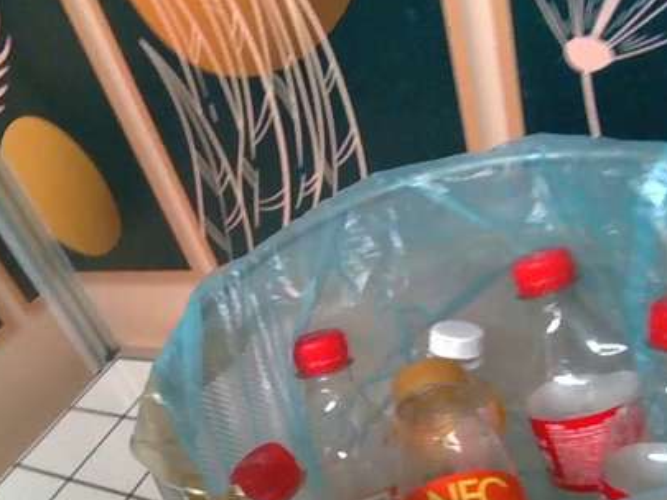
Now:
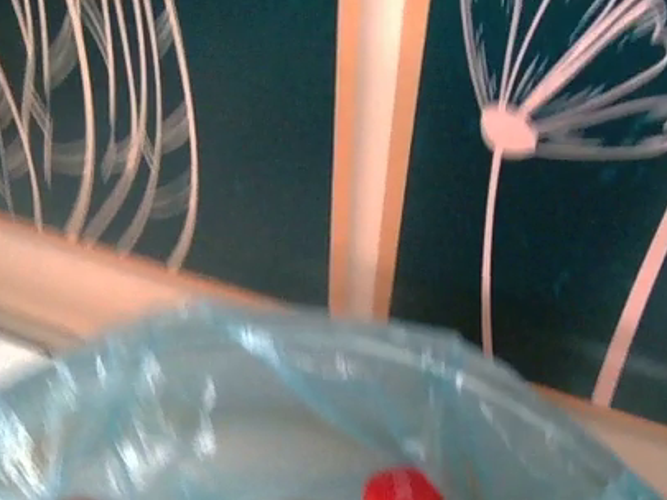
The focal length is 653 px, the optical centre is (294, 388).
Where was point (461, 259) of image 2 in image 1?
hidden
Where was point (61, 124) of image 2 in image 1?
[263, 174]
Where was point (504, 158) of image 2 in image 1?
[591, 73]
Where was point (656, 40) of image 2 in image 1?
out of view
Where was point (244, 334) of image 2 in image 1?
[414, 176]
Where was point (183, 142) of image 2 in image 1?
[351, 151]
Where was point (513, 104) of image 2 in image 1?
[585, 33]
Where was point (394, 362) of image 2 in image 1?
[517, 163]
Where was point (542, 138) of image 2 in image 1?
[616, 49]
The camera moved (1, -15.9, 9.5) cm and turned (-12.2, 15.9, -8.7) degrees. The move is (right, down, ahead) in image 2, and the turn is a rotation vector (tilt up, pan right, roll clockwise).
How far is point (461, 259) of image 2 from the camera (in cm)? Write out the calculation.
Match in image 1: hidden, so can't triangulate
Estimated depth ≈ 37.5 cm
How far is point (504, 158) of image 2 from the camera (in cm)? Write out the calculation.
Match in image 1: (591, 73)
Lens distortion: small
With the camera's turn undone = (591, 73) rotated by (12.2, -15.9, 8.7) degrees = (469, -39)
Parallax in y = -39 − 158 = -197 px
Pixels from centre = -39 − 388 = -427 px
Depth = (focal length × move down − pixels from centre × move ahead) ÷ parallax = (653 × (-15.9) − (-427) × 9.5) ÷ (-197) = (-10382.7 − (-4056.5)) ÷ (-197) = -6326.2 ÷ (-197) = 32.1 cm
